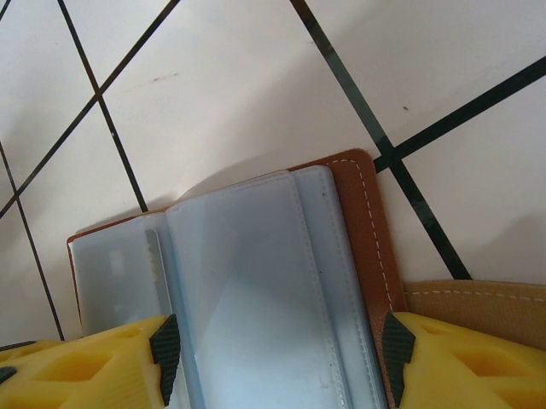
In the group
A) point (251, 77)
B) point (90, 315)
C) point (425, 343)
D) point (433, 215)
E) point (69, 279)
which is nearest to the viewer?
point (425, 343)

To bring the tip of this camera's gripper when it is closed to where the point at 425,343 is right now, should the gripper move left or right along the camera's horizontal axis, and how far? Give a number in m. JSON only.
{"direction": "right", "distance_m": 0.030}

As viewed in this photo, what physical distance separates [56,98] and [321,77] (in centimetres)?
15.2

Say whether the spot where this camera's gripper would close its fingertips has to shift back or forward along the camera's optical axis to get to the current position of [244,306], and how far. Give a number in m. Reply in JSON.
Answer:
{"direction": "forward", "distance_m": 0.018}

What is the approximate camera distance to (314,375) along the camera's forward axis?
0.332ft

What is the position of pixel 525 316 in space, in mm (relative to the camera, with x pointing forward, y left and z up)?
(78, -59, -26)

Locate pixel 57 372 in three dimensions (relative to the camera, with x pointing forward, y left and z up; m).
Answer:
(0.066, 0.043, -0.033)

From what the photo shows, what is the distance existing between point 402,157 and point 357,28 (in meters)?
0.04

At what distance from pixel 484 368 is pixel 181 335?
98 millimetres

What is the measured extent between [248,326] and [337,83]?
0.273 ft

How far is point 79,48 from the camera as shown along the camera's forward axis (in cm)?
16.7

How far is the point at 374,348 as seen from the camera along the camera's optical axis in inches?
3.76

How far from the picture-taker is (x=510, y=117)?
0.08 meters

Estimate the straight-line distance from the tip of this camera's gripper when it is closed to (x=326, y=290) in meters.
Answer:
0.02

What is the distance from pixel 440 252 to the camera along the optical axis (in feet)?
0.30

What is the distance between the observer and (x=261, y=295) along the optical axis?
10.8 cm

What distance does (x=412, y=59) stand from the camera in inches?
3.61

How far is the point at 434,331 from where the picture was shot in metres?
0.08

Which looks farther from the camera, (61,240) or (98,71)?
(61,240)

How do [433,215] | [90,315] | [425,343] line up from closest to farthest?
[425,343] < [433,215] < [90,315]

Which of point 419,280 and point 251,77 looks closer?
point 419,280

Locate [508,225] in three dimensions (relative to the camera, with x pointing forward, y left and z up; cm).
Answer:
(8.3, -5.8, -0.4)

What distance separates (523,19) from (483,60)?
1.1cm

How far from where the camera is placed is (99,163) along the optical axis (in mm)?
164

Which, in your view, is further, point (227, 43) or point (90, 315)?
point (90, 315)

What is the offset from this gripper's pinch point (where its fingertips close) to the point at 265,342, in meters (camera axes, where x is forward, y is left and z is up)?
(0.017, 0.004, -0.010)

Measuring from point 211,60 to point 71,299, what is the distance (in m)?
0.15
